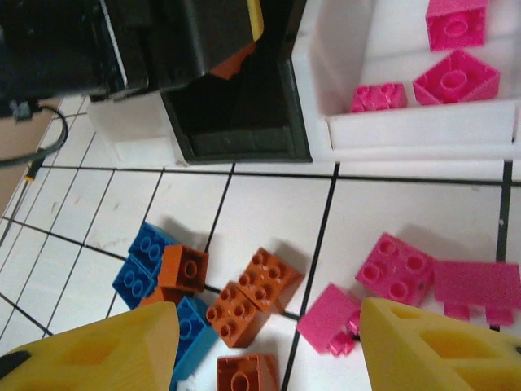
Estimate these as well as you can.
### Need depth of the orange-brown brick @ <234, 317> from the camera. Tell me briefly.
The z-distance from the camera to the orange-brown brick @ <234, 317> is 0.210m.

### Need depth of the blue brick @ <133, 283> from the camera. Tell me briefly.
The z-distance from the camera to the blue brick @ <133, 283> is 0.274m.

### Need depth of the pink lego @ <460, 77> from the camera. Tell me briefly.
The z-distance from the camera to the pink lego @ <460, 77> is 0.184m.

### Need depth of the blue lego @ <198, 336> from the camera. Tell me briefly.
The z-distance from the camera to the blue lego @ <198, 336> is 0.219m.

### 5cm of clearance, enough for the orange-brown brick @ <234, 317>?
yes

